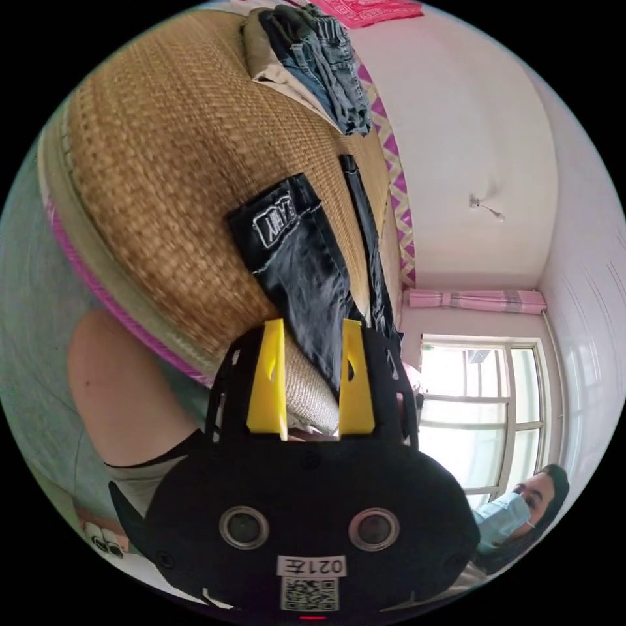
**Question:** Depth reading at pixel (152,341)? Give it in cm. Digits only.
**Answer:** 11

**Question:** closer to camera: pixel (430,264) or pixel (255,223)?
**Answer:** pixel (255,223)

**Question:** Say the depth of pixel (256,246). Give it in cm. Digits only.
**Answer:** 17

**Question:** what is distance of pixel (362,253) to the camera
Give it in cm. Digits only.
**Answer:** 52

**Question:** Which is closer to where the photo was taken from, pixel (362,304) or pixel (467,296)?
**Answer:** pixel (362,304)

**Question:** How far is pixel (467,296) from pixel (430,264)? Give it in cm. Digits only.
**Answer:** 74

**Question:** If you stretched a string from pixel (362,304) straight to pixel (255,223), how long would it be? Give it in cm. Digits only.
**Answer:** 46

